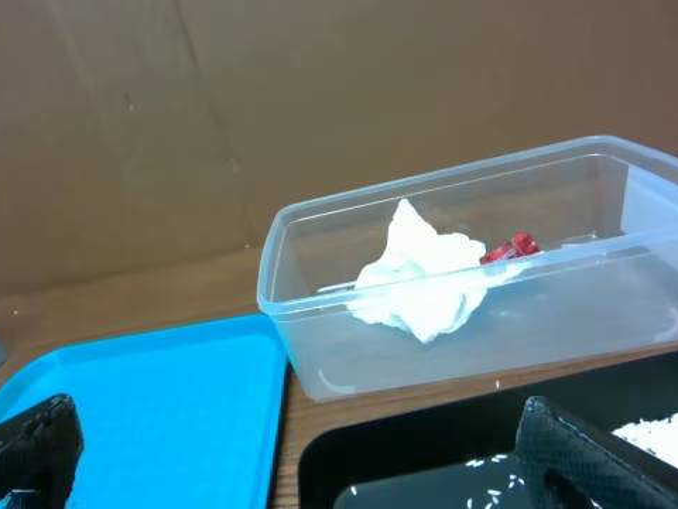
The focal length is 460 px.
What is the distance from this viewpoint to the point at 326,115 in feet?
1.843

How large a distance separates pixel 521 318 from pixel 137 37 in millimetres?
500

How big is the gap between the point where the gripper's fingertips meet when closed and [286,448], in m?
0.250

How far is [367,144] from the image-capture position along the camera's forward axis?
58.1cm

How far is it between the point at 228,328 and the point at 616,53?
52.2 centimetres

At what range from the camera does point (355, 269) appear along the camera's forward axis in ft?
1.579

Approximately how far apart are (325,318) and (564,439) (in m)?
0.225

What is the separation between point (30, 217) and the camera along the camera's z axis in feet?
2.039

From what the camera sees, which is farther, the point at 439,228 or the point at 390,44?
the point at 390,44

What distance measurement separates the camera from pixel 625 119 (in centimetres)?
57.1

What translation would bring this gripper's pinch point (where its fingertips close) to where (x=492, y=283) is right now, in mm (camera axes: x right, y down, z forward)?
(103, -17, 198)

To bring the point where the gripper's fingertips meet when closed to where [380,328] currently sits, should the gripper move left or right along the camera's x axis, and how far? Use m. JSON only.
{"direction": "right", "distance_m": 0.036}

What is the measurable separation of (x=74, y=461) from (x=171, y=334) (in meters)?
0.389

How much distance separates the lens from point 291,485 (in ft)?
0.960

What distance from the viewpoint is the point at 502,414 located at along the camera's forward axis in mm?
273

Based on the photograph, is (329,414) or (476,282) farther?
(329,414)

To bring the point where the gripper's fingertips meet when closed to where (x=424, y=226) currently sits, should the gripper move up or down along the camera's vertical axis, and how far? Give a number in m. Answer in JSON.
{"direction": "up", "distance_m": 0.060}

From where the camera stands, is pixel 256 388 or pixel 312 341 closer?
pixel 312 341

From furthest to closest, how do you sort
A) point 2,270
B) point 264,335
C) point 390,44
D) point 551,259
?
point 2,270 → point 390,44 → point 264,335 → point 551,259

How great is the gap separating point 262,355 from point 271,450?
0.387 ft

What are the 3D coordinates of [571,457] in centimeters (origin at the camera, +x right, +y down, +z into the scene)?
(3.9, 3.5, 8.1)

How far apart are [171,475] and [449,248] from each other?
290 millimetres

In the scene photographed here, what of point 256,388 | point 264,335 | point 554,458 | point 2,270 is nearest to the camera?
point 554,458

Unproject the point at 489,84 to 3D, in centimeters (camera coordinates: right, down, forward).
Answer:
(17.4, -19.8, 54.9)

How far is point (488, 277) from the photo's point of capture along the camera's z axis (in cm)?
28.9

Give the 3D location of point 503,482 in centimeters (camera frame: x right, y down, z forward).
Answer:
(9.1, 12.8, 26.5)

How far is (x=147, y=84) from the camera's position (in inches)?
21.06
